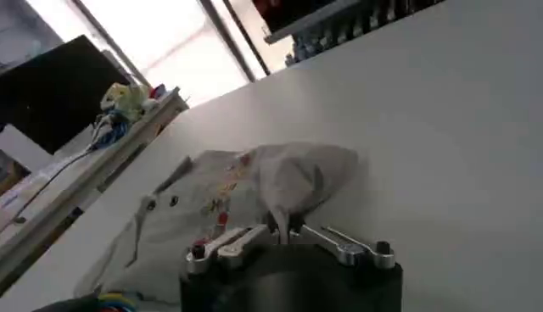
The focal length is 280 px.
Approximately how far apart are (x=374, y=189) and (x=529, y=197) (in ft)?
0.300

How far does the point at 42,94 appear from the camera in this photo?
118.7 cm

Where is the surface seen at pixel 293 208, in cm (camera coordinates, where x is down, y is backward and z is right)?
(4.0, -23.5, 1.6)

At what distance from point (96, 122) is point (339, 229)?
4.435 feet

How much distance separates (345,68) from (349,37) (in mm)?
929

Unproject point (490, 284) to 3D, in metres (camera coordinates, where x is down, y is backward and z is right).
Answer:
(0.060, -0.137, 0.106)

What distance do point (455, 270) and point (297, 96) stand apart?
0.342 m

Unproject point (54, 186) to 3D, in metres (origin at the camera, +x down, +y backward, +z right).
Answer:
(0.096, -1.054, -0.833)

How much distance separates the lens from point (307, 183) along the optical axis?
24.5cm

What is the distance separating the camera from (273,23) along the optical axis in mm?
1324

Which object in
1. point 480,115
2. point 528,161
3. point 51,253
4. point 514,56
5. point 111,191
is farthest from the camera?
point 111,191

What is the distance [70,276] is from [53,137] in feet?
3.476

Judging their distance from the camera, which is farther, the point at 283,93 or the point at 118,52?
the point at 118,52

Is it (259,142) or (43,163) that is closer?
(259,142)

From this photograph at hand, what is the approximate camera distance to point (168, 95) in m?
1.279

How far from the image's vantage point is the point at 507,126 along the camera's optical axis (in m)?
0.197

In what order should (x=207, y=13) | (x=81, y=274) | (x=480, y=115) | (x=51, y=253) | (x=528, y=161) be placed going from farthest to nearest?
(x=207, y=13) > (x=51, y=253) > (x=81, y=274) > (x=480, y=115) > (x=528, y=161)

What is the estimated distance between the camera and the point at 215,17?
2051 millimetres

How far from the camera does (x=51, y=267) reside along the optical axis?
0.474 m

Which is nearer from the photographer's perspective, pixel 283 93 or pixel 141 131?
pixel 283 93

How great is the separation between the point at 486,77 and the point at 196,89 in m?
2.709

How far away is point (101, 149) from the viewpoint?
1139 mm

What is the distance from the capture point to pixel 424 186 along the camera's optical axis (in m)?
0.198
